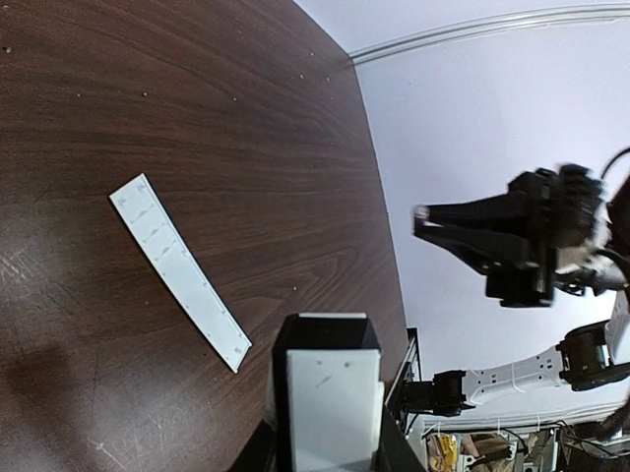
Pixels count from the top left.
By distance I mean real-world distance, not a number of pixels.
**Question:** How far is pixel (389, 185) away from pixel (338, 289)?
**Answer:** ~43.5 cm

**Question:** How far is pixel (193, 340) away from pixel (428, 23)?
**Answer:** ~78.1 cm

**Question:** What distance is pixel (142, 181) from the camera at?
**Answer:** ~17.8 cm

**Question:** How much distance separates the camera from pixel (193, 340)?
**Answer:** ~20.0 cm

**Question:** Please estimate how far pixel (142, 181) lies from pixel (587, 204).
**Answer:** ~24.1 cm

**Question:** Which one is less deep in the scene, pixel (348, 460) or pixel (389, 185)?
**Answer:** pixel (348, 460)

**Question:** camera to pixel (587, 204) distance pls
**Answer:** ~12.0 cm

